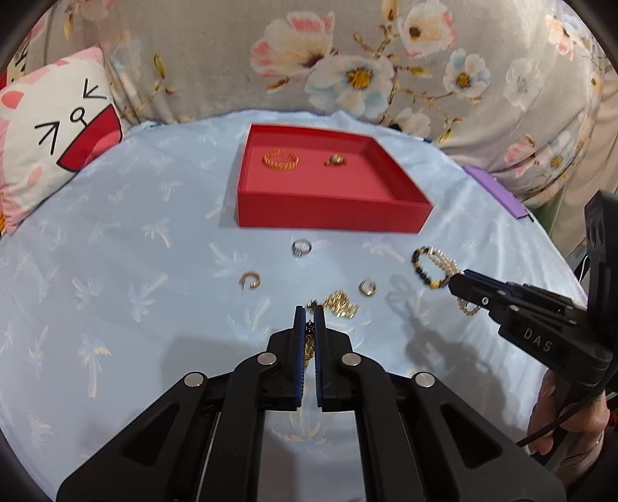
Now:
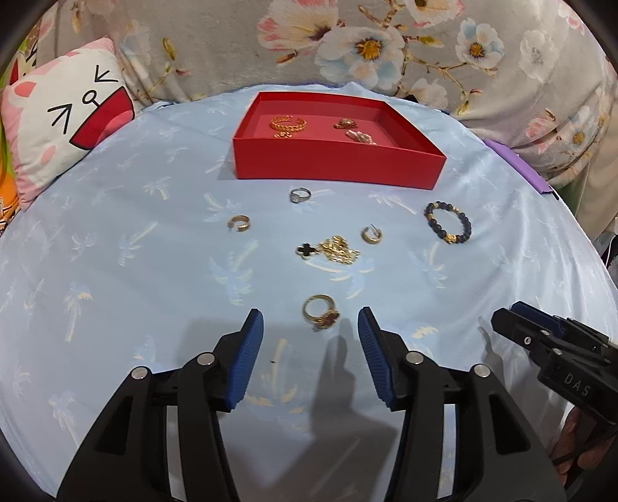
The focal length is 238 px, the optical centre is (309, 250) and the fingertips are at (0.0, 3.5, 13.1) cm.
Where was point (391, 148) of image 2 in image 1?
[384, 202]
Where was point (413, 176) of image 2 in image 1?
[401, 224]
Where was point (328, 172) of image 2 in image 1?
[325, 223]
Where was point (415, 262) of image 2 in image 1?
[404, 310]
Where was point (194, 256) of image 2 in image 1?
[211, 314]
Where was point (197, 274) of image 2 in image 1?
[215, 332]
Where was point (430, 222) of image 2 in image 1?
[416, 270]
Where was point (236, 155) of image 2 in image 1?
[239, 204]
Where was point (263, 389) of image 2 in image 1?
[293, 428]
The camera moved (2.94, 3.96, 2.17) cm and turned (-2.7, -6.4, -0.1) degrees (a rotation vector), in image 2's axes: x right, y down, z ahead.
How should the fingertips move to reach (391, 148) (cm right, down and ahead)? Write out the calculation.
Match in image 1: (384, 202)
Lens distortion: too large to triangulate
Depth by eye ≈ 22.3 cm
Right of the camera ≈ 8.7 cm
Down from the camera ≈ -10.8 cm
From the fingertips = (right, down, depth) - fingertips = (8.7, -10.8, 22.3) - (0.0, 3.5, 13.1) = (8.7, -14.3, 9.2) cm
Between the fingers? no
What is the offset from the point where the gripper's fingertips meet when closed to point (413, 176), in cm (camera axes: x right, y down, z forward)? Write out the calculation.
Match in image 1: (401, 224)
Lens distortion: too large to triangulate
Depth by eye ≈ 25.2 cm
Right of the camera ≈ 12.3 cm
Down from the camera ≈ -8.7 cm
From the fingertips = (right, down, depth) - fingertips = (12.3, -8.7, 25.2) - (0.0, 3.5, 13.1) = (12.3, -12.2, 12.1) cm
Between the fingers? no
